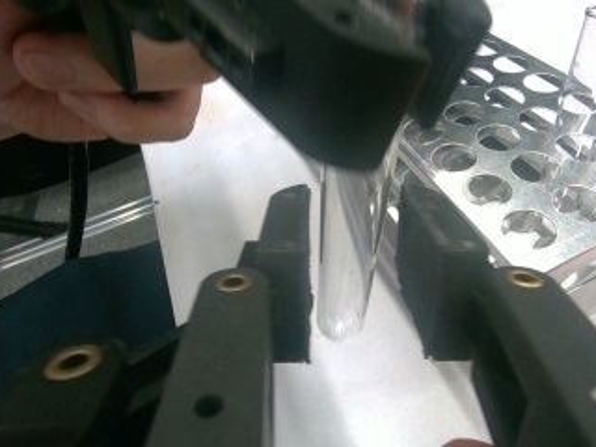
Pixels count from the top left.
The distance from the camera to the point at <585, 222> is 14 cm.
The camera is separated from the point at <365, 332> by 20 cm.
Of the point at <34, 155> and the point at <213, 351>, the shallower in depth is the point at <213, 351>.
